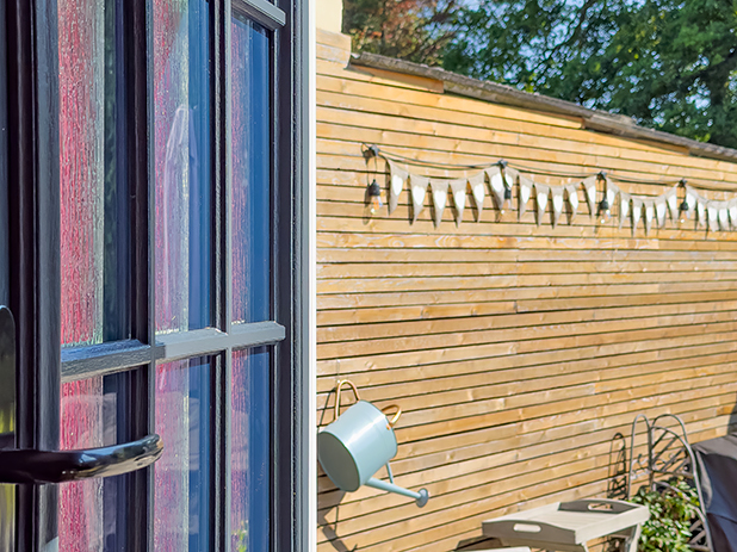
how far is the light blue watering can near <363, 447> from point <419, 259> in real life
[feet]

About 2.6 feet

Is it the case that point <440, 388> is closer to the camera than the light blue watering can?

No

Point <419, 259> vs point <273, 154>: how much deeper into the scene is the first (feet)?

About 7.8 feet

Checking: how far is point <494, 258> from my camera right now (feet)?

About 17.1 feet

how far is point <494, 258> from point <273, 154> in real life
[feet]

About 9.2 feet

